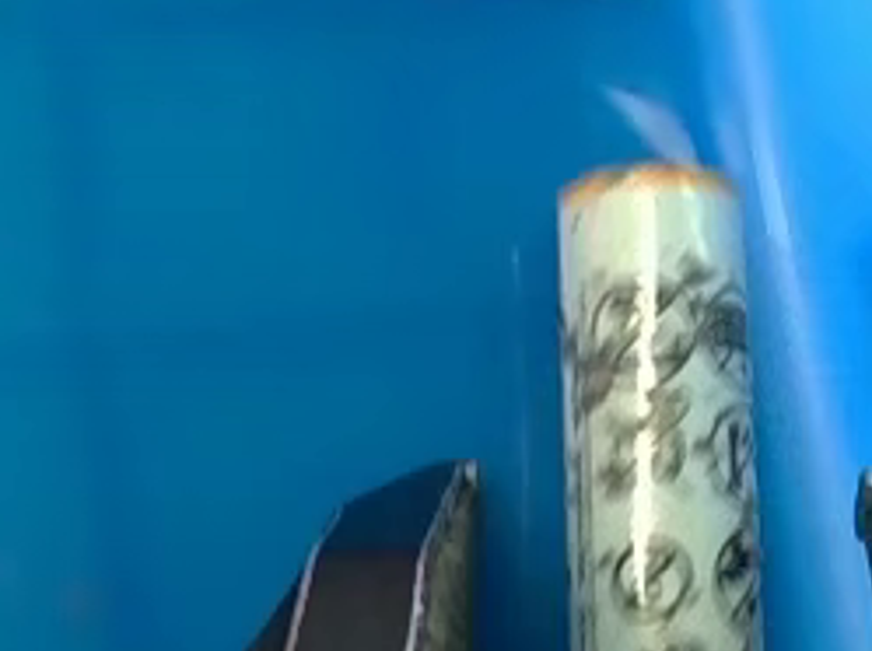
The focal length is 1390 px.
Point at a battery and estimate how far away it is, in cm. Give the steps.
Location: (663, 502)
Edge pixels: (567, 508), (756, 501)
Size in pixels = sqrt((756 - 567)^2 + (508 - 501)^2) = 189 px
Physical size: about 1.3 cm
Distance from the camera = focal length * physical size / size in pixels = 1390 * 1.3 / 189 = 9.6 cm
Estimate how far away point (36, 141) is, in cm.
10.1
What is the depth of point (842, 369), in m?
0.107
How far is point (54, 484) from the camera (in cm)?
9.7
